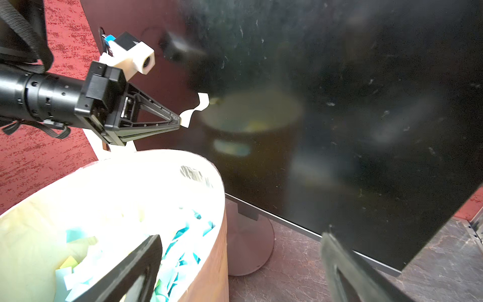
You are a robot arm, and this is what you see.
how far left or right do the fingers have to go to be in line with the narrow yellow sticky note at <69, 262>
Answer in mm. Reply in plain English. That's 254 millimetres to the left.
Given the gripper's current pointing direction, how far ahead of the fingertips is the narrow yellow sticky note at <69, 262> in mm? Reply in plain English. Close to 91 millimetres.
In the gripper's own coordinates, how far up or down is the narrow yellow sticky note at <69, 262> from its approach axis in mm? Reply in plain English. Just 168 millimetres down.
